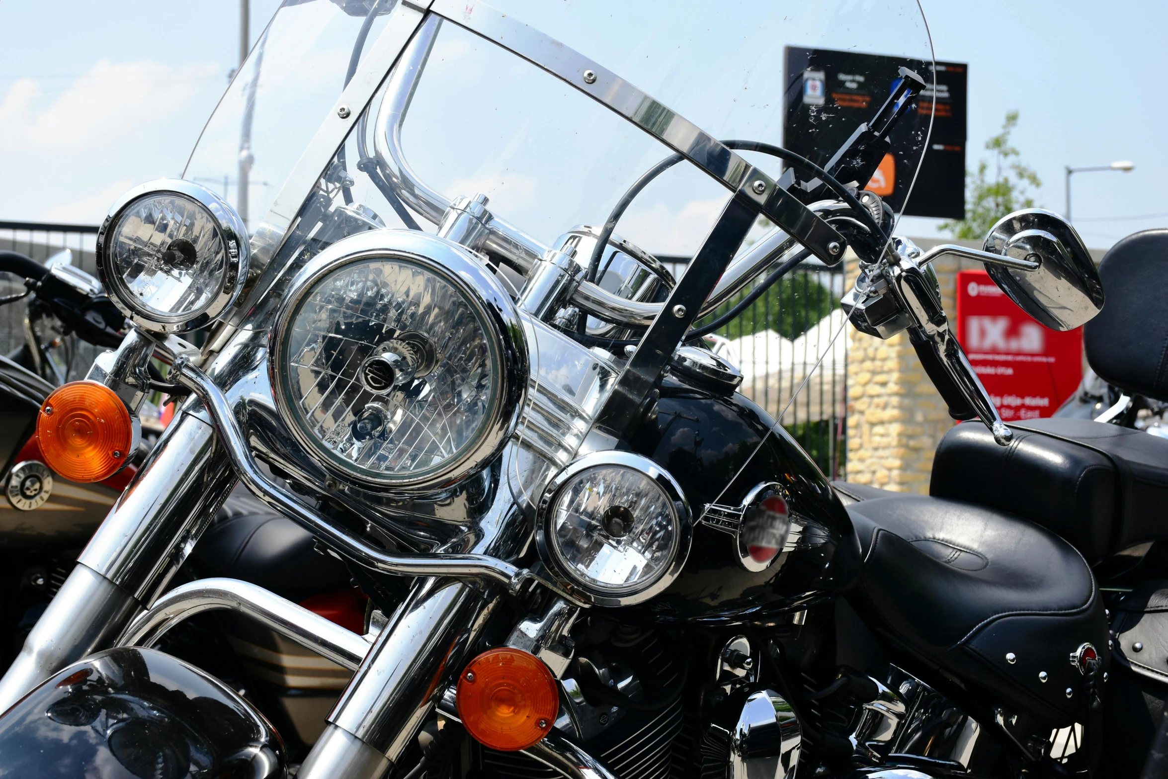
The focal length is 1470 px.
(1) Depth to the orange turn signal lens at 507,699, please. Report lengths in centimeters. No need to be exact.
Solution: Roughly 122 cm from the viewpoint.
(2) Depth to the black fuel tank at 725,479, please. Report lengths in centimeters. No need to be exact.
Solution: Roughly 133 cm from the viewpoint.
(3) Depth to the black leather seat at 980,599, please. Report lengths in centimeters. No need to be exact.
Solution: Roughly 161 cm from the viewpoint.
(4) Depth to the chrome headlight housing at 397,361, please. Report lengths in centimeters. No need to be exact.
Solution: Roughly 119 cm from the viewpoint.
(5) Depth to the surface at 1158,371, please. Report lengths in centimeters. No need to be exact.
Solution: Roughly 188 cm from the viewpoint.
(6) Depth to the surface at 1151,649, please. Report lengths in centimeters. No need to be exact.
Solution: Roughly 174 cm from the viewpoint.
